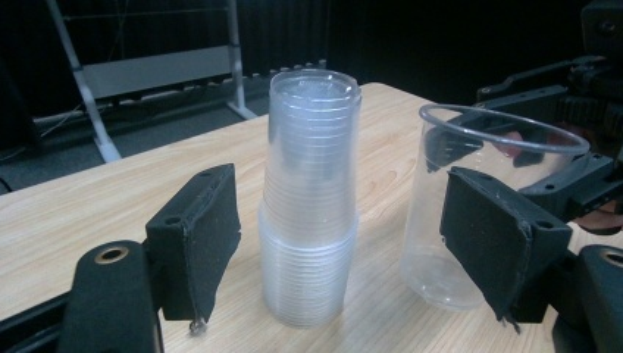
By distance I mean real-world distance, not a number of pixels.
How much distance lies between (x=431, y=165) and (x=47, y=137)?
1.968m

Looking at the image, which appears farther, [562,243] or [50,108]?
[50,108]

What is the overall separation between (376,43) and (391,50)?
92mm

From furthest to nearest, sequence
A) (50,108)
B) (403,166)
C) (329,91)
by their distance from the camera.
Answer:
1. (50,108)
2. (403,166)
3. (329,91)

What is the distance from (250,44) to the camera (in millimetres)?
2270

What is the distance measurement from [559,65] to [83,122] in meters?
2.060

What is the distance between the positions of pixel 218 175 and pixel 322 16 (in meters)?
2.808

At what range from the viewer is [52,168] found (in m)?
1.366

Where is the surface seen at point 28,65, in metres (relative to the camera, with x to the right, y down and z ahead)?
(-1.386, -0.546, 1.558)

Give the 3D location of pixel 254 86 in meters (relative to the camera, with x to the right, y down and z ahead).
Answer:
(-0.404, -0.662, 2.339)

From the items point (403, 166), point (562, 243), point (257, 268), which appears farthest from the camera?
point (403, 166)

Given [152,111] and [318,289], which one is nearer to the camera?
[318,289]

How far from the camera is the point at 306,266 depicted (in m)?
0.205

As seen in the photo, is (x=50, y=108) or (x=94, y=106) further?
(x=50, y=108)

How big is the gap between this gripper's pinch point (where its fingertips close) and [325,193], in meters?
0.070

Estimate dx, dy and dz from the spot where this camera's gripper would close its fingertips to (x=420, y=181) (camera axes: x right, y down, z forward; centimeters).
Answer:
(4.6, -0.4, 4.9)

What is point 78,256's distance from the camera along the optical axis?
29.2 centimetres

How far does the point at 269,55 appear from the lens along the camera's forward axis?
2437 millimetres

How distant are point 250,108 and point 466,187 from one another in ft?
6.582

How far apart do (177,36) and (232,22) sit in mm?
363

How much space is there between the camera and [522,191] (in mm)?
126

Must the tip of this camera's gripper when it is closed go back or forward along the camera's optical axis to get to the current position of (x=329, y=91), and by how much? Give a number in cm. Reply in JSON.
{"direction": "forward", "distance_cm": 5.3}

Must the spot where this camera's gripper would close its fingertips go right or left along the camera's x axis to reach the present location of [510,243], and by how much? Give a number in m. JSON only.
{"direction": "right", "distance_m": 0.035}

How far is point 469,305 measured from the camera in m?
0.171

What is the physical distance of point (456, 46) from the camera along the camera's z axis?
3.552 ft

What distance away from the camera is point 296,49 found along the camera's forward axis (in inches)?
101.22

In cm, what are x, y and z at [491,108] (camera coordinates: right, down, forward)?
(10.4, -3.9, 18.1)
